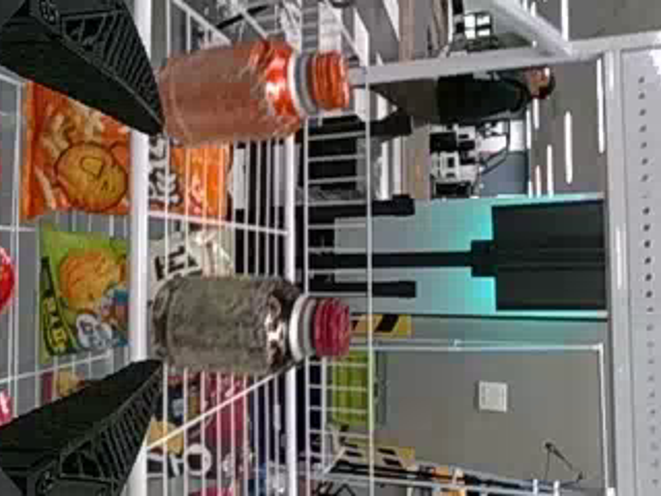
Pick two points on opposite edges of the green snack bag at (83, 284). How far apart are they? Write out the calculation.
Real size ≈ 13.2 cm
Edges: (83, 234), (83, 350)
Size in the image = 350 - 234 = 116 px
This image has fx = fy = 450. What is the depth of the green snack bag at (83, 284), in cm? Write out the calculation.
Distance from the camera = focal length * real size / size in the image = 450 * 13.2 / 116 = 51.2 cm
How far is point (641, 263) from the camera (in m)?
0.43
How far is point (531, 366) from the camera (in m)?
1.93
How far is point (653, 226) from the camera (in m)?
0.42
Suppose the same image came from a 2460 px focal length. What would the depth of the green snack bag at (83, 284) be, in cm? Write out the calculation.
Distance from the camera = focal length * real size / size in the image = 2460 * 13.2 / 116 = 279.9 cm
